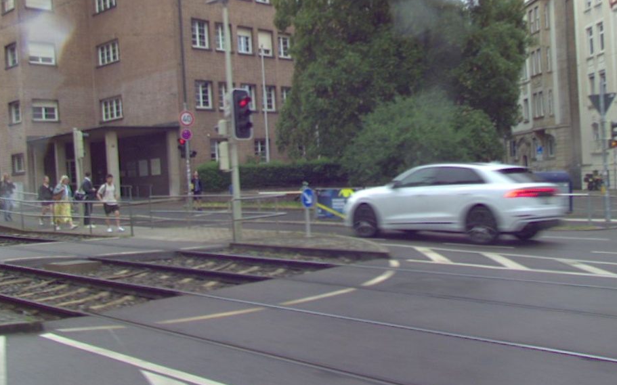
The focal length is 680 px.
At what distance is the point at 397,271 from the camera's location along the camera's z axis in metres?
9.80

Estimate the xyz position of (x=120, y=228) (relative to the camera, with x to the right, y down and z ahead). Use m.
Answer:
(-5.57, 1.04, 20.00)

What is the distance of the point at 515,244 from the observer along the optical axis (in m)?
12.8

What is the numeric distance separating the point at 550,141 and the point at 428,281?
176 ft

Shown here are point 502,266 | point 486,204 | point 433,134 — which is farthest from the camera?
point 433,134

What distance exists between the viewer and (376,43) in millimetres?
25272

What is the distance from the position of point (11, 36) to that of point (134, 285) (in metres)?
35.6

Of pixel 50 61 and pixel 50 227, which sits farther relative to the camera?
pixel 50 61

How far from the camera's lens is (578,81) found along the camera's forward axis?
55044mm

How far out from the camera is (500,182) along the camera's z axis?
43.3ft

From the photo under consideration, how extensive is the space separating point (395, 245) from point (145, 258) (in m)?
5.01

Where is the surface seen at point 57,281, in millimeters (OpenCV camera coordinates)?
(-4270, 1466, 11476)

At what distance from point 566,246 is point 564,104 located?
4624 centimetres

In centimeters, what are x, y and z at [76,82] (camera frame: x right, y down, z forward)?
(-1462, -675, 4226)

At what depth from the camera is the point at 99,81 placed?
42533 millimetres

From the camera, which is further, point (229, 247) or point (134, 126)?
point (134, 126)

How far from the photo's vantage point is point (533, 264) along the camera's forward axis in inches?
392

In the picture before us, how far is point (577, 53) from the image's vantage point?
51.8 metres

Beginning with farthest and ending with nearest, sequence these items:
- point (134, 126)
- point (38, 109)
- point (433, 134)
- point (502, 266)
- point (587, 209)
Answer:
point (38, 109) → point (134, 126) → point (433, 134) → point (587, 209) → point (502, 266)

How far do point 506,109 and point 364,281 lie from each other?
1761 centimetres

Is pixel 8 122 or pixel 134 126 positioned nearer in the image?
pixel 134 126

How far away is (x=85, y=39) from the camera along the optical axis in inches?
1687

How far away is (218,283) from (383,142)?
1248 centimetres
